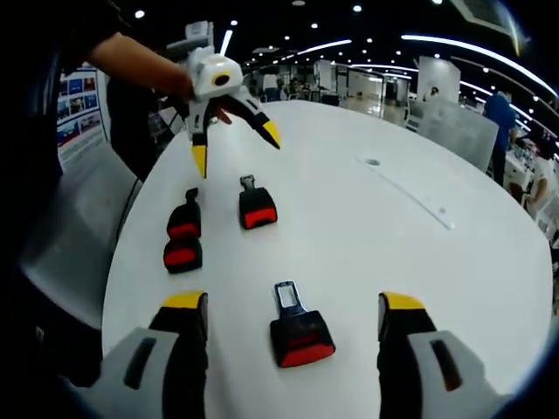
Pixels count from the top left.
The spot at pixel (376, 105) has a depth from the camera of 448 cm.
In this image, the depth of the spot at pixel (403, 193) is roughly 31 cm.
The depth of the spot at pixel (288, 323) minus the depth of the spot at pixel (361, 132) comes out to -51 cm.
